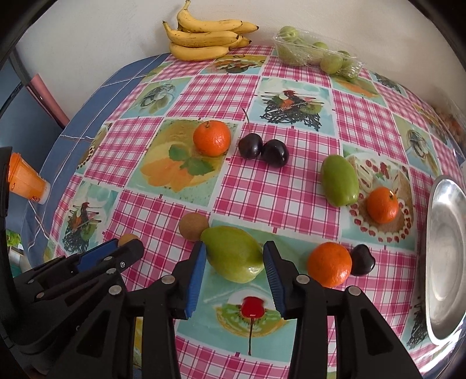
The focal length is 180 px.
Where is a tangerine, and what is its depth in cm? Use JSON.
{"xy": [212, 136], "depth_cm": 16.8}
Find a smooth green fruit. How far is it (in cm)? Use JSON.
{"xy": [233, 253], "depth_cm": 11.0}
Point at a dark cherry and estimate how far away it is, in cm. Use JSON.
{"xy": [363, 259], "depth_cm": 11.3}
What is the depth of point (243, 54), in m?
0.310
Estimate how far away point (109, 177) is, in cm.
20.8
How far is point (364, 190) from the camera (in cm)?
15.5
